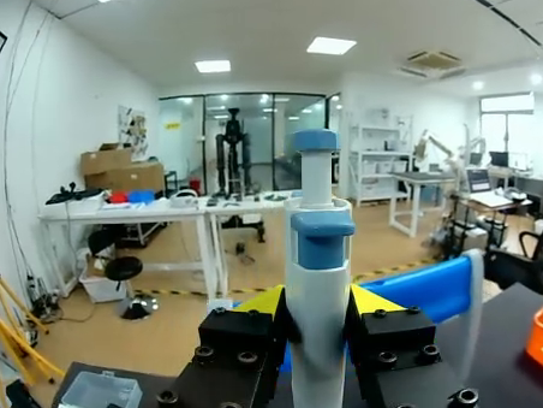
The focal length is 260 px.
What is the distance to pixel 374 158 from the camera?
14.423 feet

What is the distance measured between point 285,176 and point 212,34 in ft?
12.06

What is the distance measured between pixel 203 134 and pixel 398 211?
14.268 feet

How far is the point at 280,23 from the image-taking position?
2526 mm

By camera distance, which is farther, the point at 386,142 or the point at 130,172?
the point at 386,142

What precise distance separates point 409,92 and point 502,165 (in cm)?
269.9

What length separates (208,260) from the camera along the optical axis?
1750 mm

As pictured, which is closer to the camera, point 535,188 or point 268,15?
point 268,15

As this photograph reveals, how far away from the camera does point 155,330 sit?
4.872 ft

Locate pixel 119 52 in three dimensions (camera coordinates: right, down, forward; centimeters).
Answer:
(-236.5, -212.6, 278.2)

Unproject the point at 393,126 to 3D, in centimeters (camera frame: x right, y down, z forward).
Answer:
(228.2, -146.8, 429.5)

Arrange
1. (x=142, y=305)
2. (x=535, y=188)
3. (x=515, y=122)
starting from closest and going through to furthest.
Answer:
(x=142, y=305) → (x=535, y=188) → (x=515, y=122)

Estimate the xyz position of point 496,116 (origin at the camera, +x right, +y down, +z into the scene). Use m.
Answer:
(5.130, -2.038, 3.933)

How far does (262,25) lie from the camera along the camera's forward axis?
260.6 cm

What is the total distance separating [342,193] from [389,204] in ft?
3.21

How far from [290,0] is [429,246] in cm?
309.8

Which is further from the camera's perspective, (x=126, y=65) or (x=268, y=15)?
(x=126, y=65)

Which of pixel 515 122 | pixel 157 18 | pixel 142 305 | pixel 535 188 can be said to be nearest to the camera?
pixel 142 305

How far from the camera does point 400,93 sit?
13.988 ft

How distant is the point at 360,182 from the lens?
4.34 m

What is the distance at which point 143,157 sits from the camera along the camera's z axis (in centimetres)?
446.8

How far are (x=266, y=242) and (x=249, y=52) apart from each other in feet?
9.56

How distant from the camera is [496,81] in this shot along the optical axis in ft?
9.64
